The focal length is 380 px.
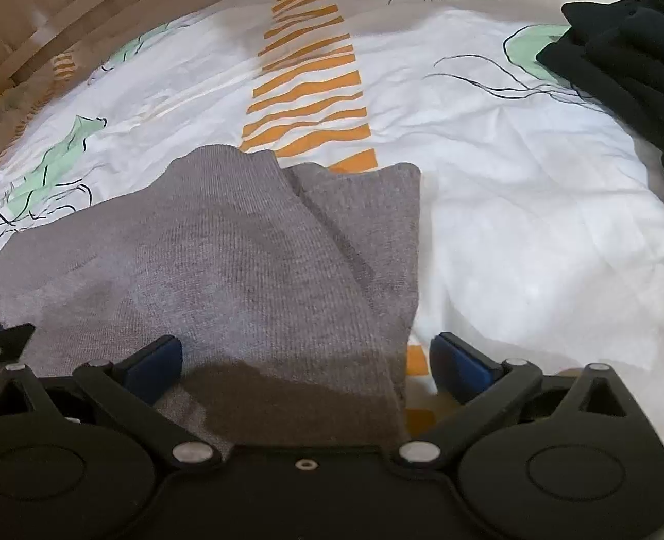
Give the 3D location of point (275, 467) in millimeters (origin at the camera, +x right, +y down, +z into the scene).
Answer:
(-9, 32, 55)

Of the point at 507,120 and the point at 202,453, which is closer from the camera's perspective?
the point at 202,453

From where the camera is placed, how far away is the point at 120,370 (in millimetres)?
88

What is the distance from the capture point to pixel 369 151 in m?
0.206

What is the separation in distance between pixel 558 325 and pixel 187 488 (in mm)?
117

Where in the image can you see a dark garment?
(653,67)

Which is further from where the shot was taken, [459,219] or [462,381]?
[459,219]

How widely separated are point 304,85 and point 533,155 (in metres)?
0.198

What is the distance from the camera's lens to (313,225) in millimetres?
156

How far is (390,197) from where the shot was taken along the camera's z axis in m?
0.160

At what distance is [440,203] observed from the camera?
0.159 meters

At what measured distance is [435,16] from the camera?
0.291 m

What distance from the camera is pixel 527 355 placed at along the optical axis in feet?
0.366

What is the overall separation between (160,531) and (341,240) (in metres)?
0.126

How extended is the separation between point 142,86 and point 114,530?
1.999 ft

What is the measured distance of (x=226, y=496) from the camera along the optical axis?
1.88 inches

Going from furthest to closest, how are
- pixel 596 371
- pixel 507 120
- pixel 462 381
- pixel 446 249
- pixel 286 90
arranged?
pixel 286 90 → pixel 507 120 → pixel 446 249 → pixel 462 381 → pixel 596 371

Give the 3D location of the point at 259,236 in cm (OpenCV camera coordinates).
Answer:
(-2.9, -1.3, 15.4)
